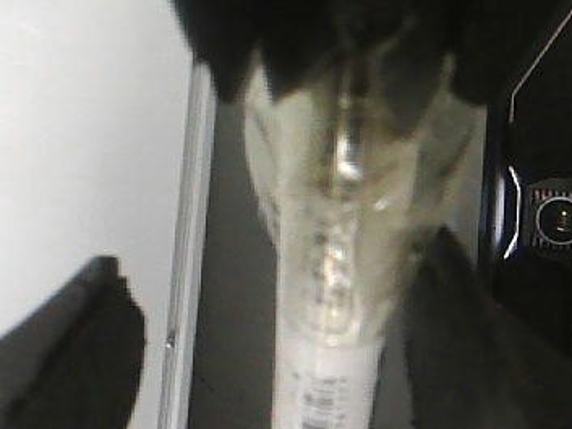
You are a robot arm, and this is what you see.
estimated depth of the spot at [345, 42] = 7.0 cm
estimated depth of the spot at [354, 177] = 8.7 cm
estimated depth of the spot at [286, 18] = 6.9 cm
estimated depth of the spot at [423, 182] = 9.1 cm
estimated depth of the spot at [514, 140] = 94.6 cm
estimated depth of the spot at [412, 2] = 6.5 cm
